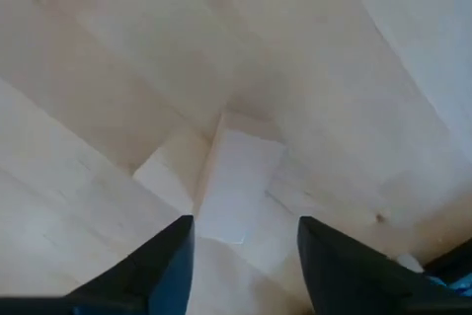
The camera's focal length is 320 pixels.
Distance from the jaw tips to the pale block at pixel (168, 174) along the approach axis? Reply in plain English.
That'd be 0.08 metres.

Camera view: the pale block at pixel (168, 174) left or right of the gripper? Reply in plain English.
Going by the photo, left.

